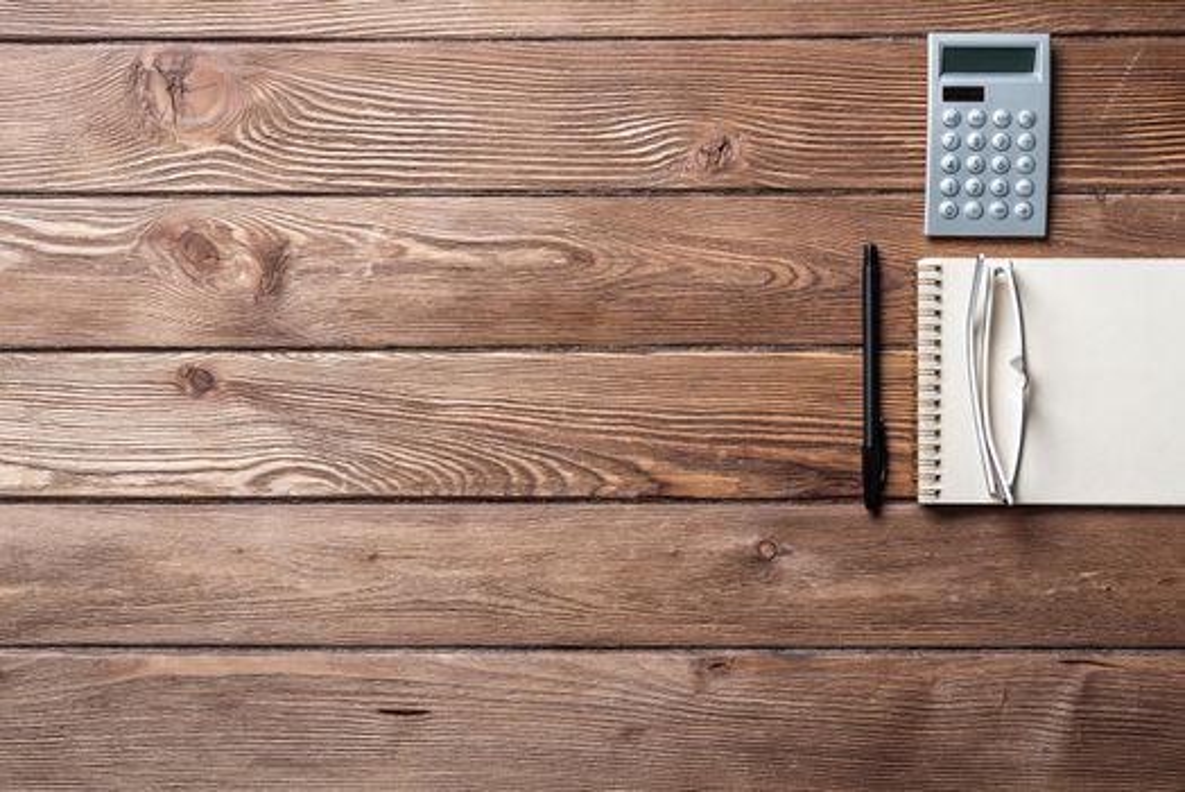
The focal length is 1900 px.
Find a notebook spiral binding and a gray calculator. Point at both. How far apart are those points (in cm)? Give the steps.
Notebook spiral binding: pixel (930, 381), depth ≈ 104.9 cm
Gray calculator: pixel (987, 136), depth ≈ 104.8 cm
Gap in the image plane ≈ 13.9 cm
Depth gap = 104.9 − 104.8 = 0.1 cm
Straight-line distance = √(gap in the image plane² + depth gap²) = √(13.9² + 0.1²) = 13.9 cm
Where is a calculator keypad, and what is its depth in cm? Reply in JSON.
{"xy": [998, 164], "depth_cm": 104.7}
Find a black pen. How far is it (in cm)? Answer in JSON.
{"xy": [871, 385], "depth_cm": 105.1}
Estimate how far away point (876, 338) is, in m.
1.05
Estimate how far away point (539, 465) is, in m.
1.06
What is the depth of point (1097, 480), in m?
1.05
